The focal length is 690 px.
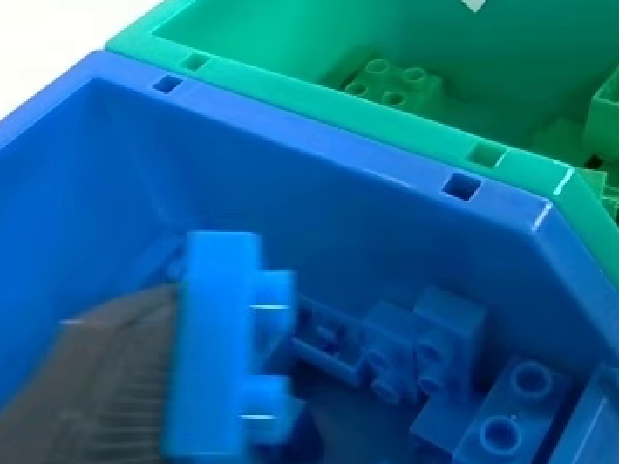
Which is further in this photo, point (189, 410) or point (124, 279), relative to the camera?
point (124, 279)

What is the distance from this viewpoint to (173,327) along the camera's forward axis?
92 millimetres

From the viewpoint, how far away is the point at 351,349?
0.662 feet

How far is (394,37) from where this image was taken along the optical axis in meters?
0.27

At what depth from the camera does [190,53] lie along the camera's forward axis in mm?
198

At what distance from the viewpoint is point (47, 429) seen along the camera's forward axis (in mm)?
64

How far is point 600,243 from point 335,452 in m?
0.10

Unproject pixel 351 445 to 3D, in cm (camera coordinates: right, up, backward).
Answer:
(1.2, -6.1, -19.2)

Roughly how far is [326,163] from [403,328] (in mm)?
49

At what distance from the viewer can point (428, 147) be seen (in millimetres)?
152

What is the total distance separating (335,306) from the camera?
206mm

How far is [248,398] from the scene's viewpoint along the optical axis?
0.09 m

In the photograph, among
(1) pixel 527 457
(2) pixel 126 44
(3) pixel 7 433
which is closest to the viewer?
(3) pixel 7 433

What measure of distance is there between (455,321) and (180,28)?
124mm

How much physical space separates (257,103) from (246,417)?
0.339 feet

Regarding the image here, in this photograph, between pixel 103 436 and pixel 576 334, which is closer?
pixel 103 436

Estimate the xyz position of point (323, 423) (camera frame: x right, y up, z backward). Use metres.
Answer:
(0.004, -0.056, -0.200)

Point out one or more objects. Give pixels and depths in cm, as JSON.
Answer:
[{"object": "blue block", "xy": [225, 351], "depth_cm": 9.4}]
